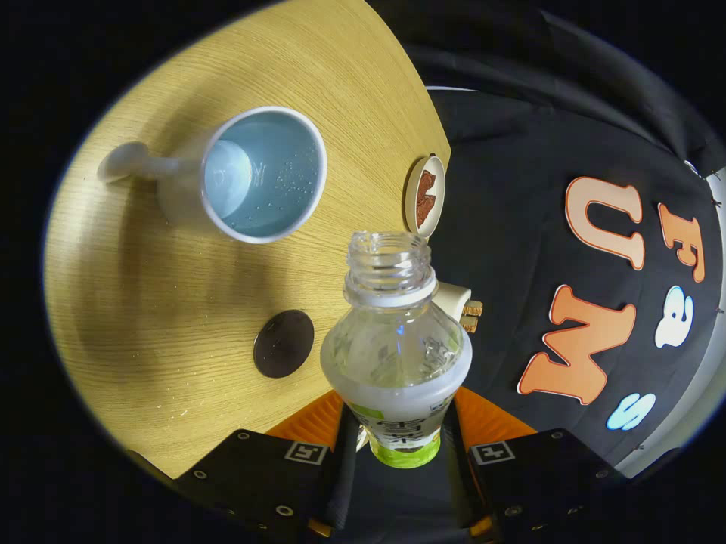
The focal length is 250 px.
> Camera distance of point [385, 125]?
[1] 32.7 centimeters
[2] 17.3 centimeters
1
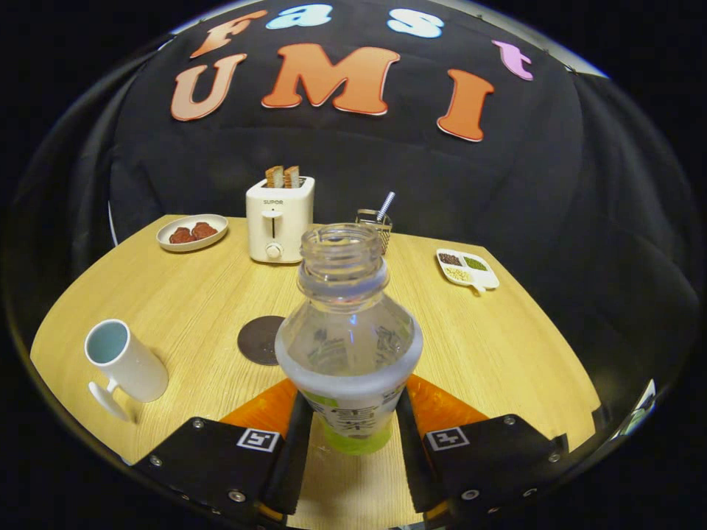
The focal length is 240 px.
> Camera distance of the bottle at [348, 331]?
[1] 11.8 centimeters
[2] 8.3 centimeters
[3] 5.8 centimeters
2
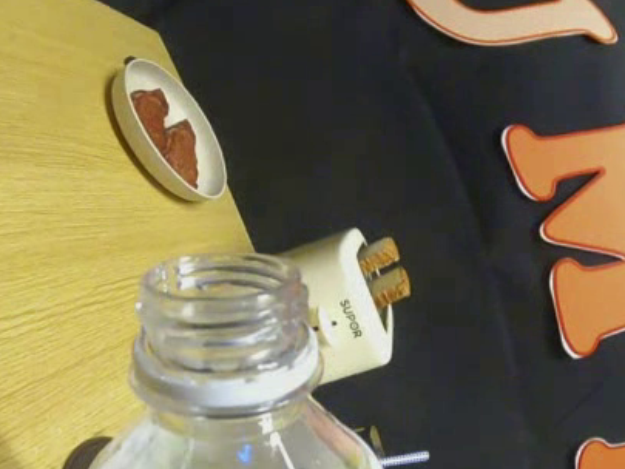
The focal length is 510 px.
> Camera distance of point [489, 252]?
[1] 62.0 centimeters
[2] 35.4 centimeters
1
